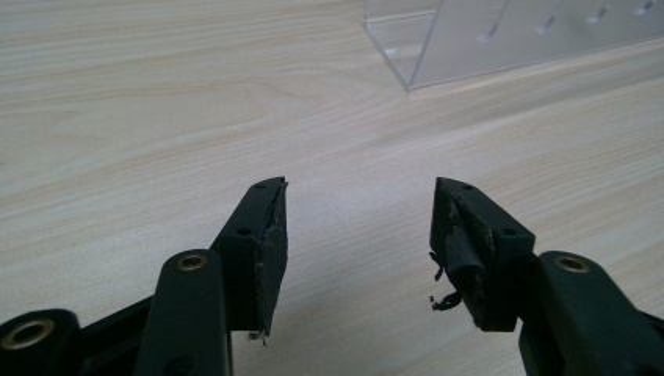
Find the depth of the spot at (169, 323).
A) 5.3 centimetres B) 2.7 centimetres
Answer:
A
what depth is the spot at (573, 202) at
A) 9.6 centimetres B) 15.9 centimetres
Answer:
B
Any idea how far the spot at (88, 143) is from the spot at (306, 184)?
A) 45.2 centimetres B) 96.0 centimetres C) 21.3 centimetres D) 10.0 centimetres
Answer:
D
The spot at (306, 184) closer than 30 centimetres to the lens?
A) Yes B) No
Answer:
A
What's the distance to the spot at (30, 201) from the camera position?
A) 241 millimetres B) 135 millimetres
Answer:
B
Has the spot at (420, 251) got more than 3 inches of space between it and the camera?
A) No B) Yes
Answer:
B
